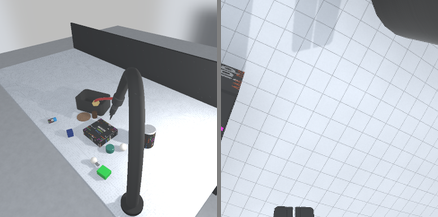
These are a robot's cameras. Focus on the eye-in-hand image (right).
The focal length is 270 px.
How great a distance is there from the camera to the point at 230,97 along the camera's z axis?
85 mm

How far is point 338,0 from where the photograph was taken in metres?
0.120

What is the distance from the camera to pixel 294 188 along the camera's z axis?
149 mm

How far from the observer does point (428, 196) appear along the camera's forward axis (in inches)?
7.03

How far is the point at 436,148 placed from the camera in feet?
0.540

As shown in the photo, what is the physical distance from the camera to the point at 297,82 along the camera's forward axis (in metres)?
0.129

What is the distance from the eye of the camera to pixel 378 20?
128mm

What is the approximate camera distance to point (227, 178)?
13.7 centimetres

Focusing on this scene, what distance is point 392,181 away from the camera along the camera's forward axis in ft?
0.540
